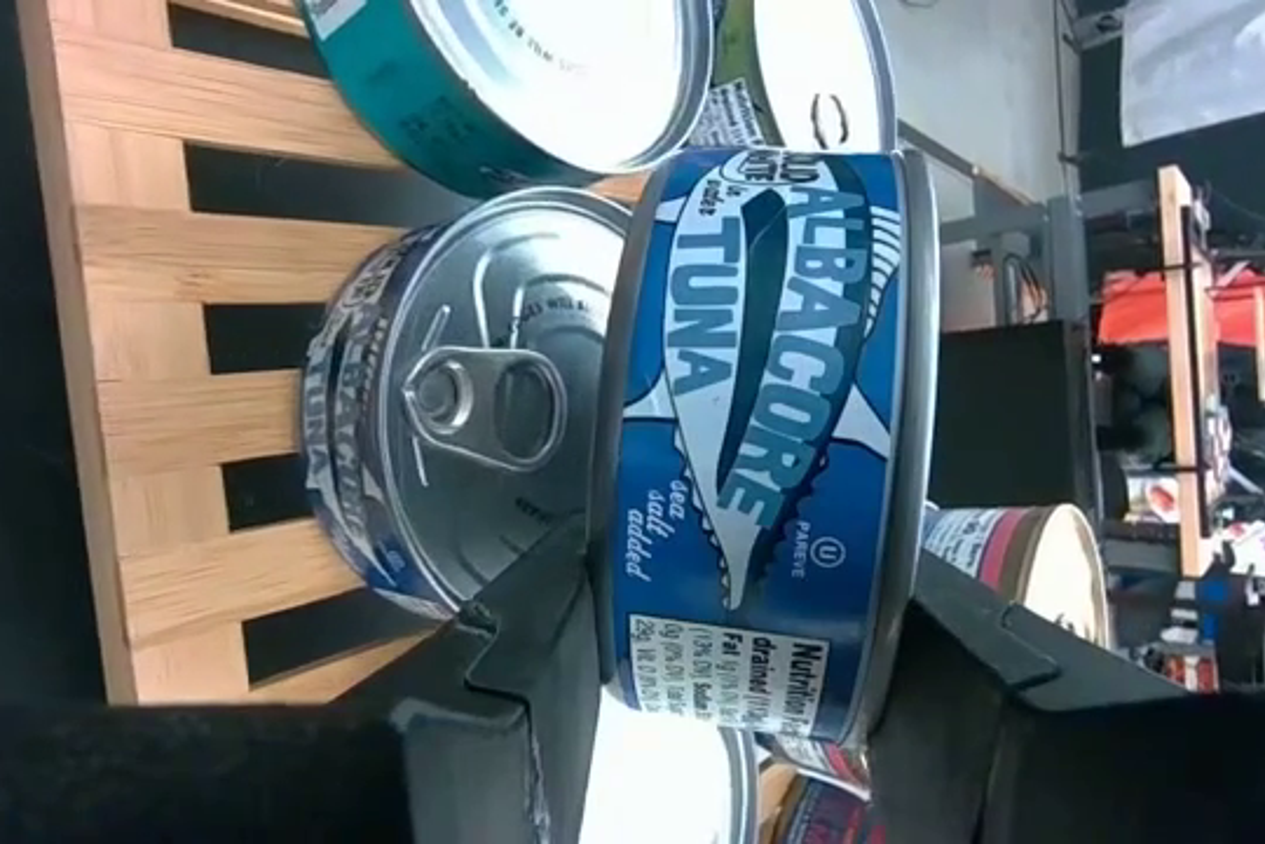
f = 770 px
1. Hey, quick one: is the blue albacore tuna can at (762,444) or the pale wooden strip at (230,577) the smaller object in real life?
The pale wooden strip
2. Taking the blue albacore tuna can at (762,444) as the reference point, is the silver-lidded can at (450,378) to the right or to the left in the picture?
Left
3. With the blue albacore tuna can at (762,444) as the reference, is the pale wooden strip to its left or right in the image?
Left
4. With the blue albacore tuna can at (762,444) as the reference, is the silver lid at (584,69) down or up on screen?
Up
5. Express, in the camera's frame, the shift needed to bring the silver-lidded can at (450,378) to the location of the silver lid at (584,69): left/right, up/down, forward/back.
Right: 0.019 m, up: 0.063 m and forward: 0.028 m
